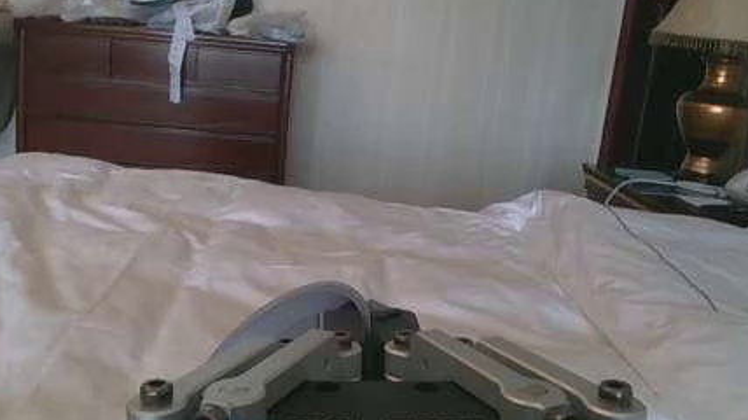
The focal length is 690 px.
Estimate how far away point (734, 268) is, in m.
1.07
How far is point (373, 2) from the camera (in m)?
3.34
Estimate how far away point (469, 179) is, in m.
3.52
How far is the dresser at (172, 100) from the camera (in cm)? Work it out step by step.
True span ≈ 114.9 cm
Endpoints: (20, 84), (289, 114)
Apparent span = √((289 - 20)² + (114 - 84)²) = 271 px
Distance from the camera = focal length × true span / apparent span = 690 × 114.9 / 271 = 292.5 cm
